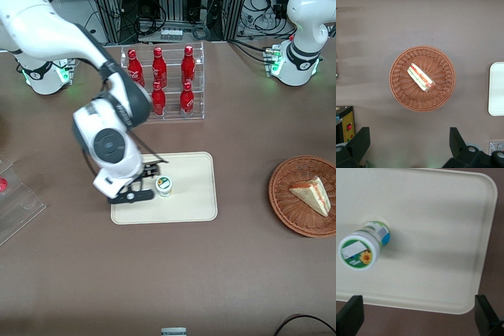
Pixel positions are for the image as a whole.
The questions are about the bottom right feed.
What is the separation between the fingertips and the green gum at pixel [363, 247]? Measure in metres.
0.129
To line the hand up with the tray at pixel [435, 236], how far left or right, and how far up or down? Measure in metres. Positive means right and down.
[0.014, -0.019]
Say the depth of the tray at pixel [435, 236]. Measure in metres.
0.343
